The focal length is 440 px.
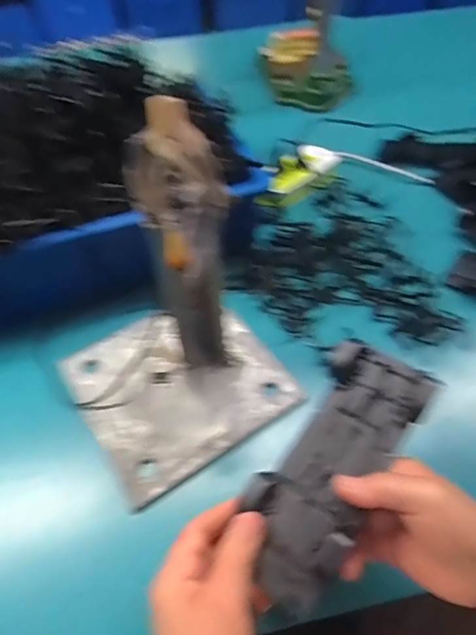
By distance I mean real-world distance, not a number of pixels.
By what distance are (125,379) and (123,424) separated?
4.8 cm

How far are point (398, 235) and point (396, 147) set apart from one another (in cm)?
23.1

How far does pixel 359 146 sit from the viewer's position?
2.684 ft

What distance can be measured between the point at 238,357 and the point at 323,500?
0.203 metres

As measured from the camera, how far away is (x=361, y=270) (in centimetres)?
56.0

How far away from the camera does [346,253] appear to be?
1.899ft

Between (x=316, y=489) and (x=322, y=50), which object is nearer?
(x=316, y=489)

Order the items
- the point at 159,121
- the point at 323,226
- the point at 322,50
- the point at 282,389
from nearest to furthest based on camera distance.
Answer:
the point at 159,121 → the point at 282,389 → the point at 323,226 → the point at 322,50

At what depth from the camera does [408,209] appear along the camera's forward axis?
0.618m

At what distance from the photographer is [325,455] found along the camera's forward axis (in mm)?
337

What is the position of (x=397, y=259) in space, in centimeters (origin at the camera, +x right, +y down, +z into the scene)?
(20.6, -7.5, 57.2)

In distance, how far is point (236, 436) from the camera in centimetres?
42.9

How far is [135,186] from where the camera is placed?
0.318 metres

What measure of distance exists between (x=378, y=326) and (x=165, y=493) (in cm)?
29.3

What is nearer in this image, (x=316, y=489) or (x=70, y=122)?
(x=316, y=489)

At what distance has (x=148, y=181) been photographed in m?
0.308

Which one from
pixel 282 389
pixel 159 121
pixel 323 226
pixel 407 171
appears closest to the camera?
pixel 159 121

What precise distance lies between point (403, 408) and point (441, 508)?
0.242ft

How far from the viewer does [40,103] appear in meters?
0.478

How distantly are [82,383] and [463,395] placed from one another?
1.377 ft

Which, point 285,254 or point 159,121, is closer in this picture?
point 159,121

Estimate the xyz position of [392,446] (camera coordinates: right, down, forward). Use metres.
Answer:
(0.115, 0.096, 0.330)

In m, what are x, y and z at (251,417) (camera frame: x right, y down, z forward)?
(0.013, 0.099, 0.438)
